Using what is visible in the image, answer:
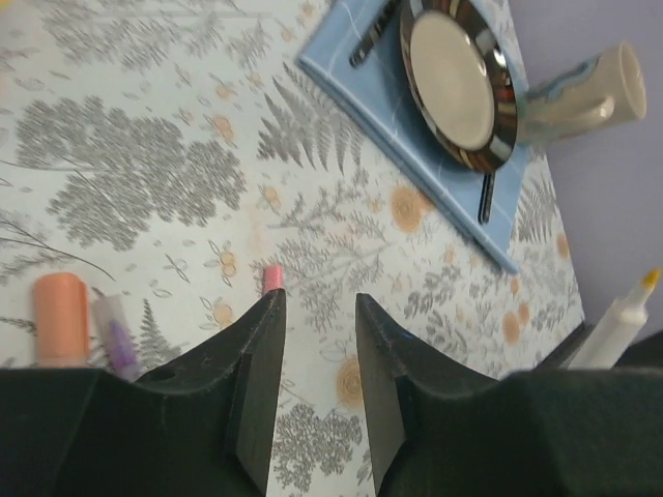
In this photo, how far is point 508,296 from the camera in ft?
1.629

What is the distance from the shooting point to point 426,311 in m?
0.394

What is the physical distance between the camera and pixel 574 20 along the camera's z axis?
1.985ft

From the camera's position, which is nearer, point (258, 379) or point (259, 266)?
point (258, 379)

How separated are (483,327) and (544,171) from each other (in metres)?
0.310

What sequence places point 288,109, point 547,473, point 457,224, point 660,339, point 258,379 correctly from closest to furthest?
point 547,473 < point 258,379 < point 660,339 < point 288,109 < point 457,224

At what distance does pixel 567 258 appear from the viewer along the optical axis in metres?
0.627

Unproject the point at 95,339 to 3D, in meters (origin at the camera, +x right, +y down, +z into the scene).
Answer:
(-0.123, 0.047, 0.217)

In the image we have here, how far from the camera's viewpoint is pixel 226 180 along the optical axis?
0.280m

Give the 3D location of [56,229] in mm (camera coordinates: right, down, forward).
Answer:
(-142, -12, 214)

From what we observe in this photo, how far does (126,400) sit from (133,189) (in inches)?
9.11

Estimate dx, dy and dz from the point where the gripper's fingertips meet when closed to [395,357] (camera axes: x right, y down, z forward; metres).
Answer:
(0.017, 0.004, -0.063)

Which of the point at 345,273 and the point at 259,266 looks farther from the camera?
the point at 345,273

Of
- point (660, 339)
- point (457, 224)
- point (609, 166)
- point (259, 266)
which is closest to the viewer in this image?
point (660, 339)

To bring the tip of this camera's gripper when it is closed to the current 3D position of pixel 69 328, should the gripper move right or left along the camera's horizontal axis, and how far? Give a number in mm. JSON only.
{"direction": "left", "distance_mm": 121}

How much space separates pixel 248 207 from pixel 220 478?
23.6cm

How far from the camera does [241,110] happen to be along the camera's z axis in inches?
11.64

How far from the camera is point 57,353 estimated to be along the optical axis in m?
0.191

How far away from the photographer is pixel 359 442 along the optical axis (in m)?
0.321

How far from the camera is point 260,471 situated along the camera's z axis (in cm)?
9.0

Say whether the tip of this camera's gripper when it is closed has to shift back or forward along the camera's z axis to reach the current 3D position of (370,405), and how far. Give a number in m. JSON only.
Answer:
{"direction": "back", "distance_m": 0.056}

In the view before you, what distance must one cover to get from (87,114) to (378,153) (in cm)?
24.1

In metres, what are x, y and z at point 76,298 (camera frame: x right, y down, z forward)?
(-0.121, 0.023, 0.198)

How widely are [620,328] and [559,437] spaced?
15.8 centimetres

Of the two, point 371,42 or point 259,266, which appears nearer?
point 259,266

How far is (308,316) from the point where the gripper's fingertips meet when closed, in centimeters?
16.0

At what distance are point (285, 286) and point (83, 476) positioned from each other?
268mm
